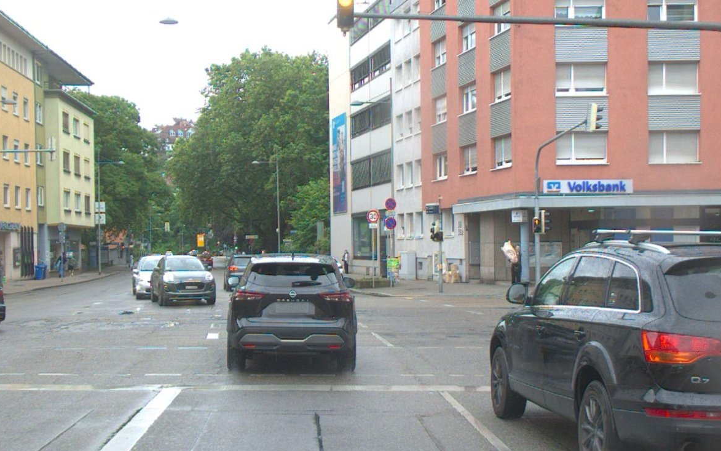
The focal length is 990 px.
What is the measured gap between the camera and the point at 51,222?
72.6 m

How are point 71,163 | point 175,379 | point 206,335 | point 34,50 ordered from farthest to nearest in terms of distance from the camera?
point 71,163 > point 34,50 > point 206,335 > point 175,379

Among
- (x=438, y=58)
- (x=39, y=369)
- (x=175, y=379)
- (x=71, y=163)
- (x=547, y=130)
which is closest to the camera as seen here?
(x=175, y=379)

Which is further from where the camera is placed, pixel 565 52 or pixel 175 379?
pixel 565 52

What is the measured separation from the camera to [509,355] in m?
9.92

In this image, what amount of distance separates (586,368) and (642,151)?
119ft

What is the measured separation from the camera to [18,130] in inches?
2580

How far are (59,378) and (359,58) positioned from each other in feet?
185

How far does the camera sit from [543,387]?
8.62 meters

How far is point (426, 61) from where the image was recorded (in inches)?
2084

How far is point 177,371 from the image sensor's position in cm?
1384

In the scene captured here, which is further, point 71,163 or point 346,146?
point 71,163

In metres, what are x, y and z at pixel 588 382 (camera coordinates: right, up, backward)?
(1.74, -1.14, -7.63)

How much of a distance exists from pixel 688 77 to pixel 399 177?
20.3 meters

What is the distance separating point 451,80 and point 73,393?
39.5 meters

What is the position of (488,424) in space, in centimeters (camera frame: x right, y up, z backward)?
(126, -187, -979)

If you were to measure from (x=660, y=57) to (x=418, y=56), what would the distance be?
647 inches

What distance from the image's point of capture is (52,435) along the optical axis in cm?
874

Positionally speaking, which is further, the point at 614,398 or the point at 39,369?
the point at 39,369

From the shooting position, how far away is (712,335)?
6279mm

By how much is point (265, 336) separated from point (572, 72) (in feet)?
106

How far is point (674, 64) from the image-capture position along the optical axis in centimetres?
4274

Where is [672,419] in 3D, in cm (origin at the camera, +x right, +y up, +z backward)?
(196, -116, -627)
